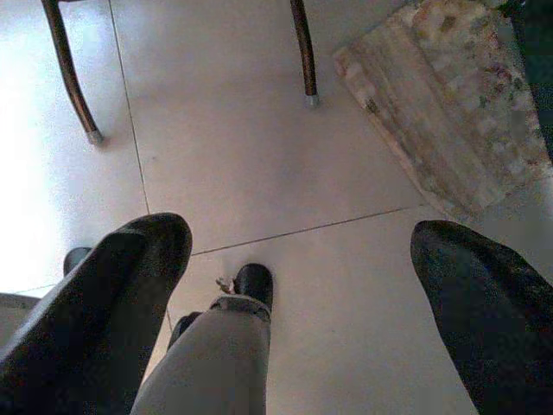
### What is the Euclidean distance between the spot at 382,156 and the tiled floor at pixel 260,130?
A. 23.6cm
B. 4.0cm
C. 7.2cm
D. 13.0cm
A

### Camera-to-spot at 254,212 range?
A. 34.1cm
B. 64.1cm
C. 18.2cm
B

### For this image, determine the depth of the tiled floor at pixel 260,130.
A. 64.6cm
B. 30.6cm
A

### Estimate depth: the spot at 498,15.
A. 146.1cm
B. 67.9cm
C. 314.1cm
B

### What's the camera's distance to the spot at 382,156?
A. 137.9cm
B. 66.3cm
B

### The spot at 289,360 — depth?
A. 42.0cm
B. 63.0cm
B

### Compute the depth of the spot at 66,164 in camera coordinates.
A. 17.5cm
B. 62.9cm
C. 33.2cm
B

